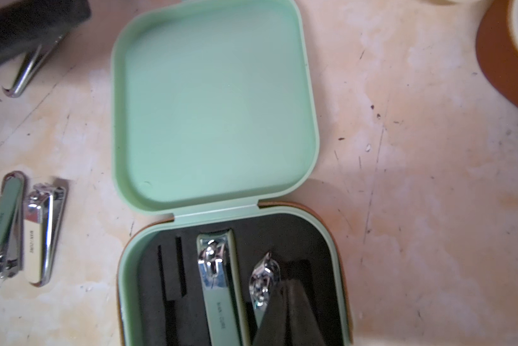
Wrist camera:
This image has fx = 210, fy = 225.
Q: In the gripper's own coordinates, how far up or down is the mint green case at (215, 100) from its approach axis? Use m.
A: 0.071 m up.
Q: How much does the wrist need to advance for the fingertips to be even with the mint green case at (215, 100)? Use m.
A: 0.068 m.
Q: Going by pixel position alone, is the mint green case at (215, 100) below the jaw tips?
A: No.
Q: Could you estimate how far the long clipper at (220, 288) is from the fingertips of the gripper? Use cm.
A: 3.5 cm.
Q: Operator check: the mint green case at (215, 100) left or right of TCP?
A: Left.
